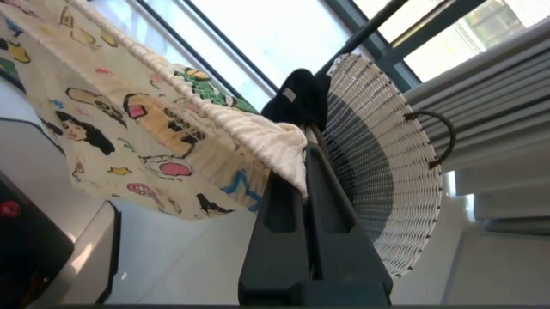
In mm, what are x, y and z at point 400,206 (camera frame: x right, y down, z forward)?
(353, 141, 765)

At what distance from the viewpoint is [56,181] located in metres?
0.54

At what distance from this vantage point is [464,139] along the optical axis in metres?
1.21

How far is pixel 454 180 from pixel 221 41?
130.9 cm

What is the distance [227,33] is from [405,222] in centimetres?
81.6

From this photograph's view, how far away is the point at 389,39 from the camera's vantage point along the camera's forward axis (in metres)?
1.23

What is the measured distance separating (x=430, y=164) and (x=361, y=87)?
285 mm

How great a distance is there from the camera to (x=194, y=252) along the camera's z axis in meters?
0.83

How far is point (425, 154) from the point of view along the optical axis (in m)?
0.72

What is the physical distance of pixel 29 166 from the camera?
0.53m

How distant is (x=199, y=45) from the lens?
910 millimetres

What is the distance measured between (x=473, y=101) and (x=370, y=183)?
0.63 meters

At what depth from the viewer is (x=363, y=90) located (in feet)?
2.66

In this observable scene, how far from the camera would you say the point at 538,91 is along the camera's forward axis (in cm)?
96.9

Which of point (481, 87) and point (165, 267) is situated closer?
point (165, 267)

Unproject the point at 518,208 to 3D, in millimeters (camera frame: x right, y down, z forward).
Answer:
(1113, 239, 1241)

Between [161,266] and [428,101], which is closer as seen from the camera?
[161,266]

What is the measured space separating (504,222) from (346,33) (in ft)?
3.82

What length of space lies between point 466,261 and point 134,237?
1408 millimetres

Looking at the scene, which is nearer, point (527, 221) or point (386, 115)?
point (386, 115)

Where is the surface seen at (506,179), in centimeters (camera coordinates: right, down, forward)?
(103.9, 10.9, 121.9)
